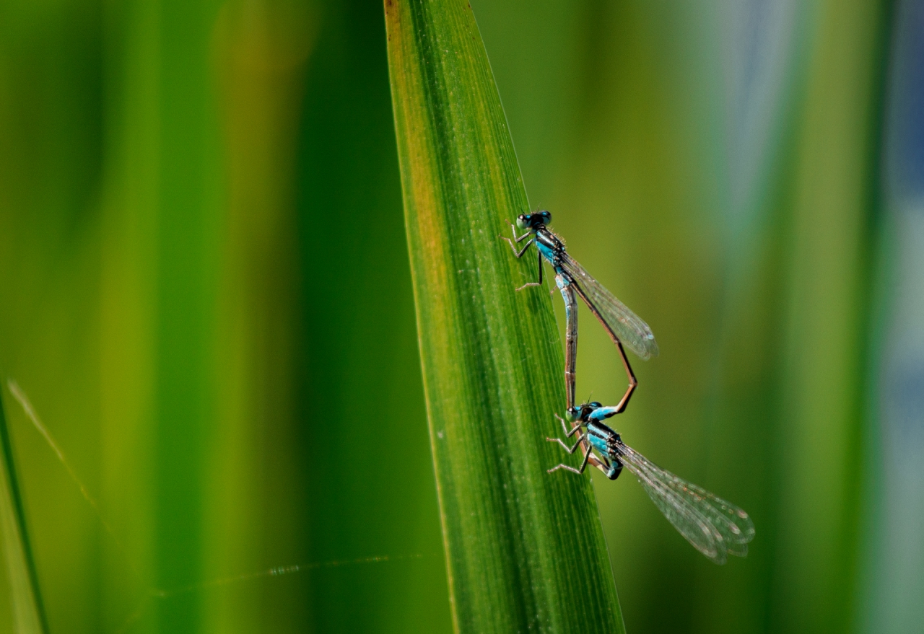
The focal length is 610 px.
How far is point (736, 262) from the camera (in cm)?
8.4
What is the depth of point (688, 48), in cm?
8.4
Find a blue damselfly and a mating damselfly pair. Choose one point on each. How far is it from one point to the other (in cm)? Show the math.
Blue damselfly: pixel (659, 485), depth: about 7.8 cm
Mating damselfly pair: pixel (587, 419), depth: about 7.6 cm
Offset across the image: about 1.3 cm
Depth offset = 7.8 - 7.6 = 0.2 cm
Straight-line distance = sqrt(offset across the image^2 + depth offset^2) = sqrt(1.3^2 + 0.2^2) = 1.3 cm
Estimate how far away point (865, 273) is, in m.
0.08
